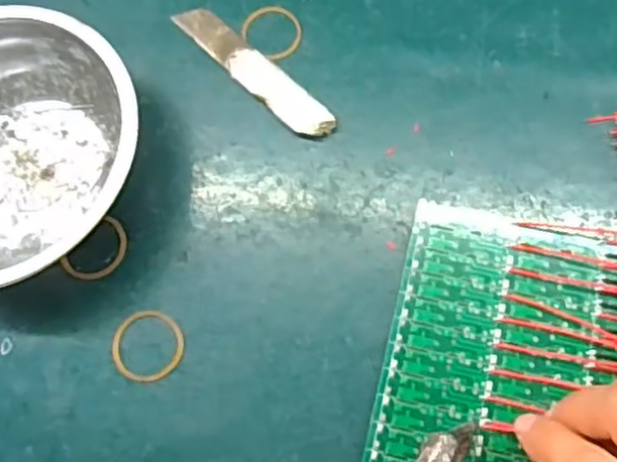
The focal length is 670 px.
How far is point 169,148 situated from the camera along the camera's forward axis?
0.340 m

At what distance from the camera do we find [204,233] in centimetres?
32.6

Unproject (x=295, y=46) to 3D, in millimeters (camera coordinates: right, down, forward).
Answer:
(-5, -95, 341)

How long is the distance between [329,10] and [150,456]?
22.6 cm

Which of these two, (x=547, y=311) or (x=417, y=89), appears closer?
(x=547, y=311)

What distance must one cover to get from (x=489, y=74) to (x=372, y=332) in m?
0.138

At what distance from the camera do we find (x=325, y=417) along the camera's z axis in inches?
11.80

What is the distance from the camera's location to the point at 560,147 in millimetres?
309

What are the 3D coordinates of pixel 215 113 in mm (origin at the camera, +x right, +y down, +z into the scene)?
(-44, -60, 338)

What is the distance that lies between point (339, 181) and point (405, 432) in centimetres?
11.6

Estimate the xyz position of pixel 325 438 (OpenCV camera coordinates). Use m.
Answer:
(0.009, 0.087, 0.299)

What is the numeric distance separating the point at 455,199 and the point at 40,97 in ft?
0.703

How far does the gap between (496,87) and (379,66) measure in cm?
6.0

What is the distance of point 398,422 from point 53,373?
0.155m

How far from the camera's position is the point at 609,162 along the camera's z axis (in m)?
0.305

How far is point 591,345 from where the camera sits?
10.82 inches

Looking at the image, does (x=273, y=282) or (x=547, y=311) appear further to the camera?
(x=273, y=282)

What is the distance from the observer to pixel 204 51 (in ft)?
1.132

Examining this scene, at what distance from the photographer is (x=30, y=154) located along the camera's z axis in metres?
0.346

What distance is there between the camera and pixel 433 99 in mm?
321
